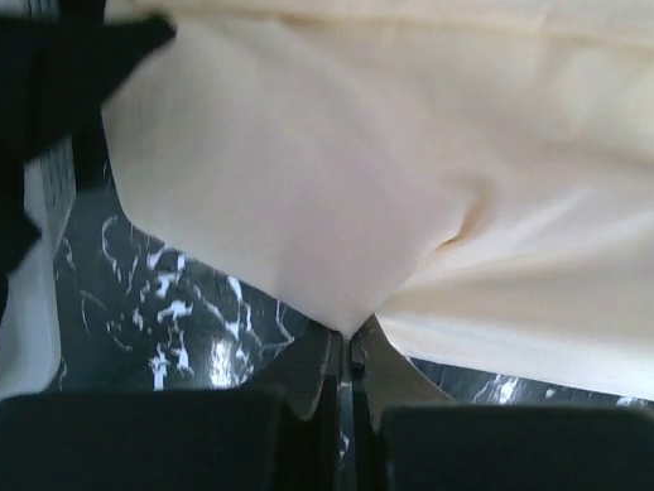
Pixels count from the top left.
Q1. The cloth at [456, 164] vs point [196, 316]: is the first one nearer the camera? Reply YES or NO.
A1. YES

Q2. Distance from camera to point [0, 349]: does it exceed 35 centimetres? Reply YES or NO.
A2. NO

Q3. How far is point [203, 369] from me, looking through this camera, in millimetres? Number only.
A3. 318

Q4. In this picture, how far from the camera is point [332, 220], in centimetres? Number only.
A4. 24.1

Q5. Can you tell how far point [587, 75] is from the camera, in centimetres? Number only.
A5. 21.5

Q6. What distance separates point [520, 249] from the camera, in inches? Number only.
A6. 9.6

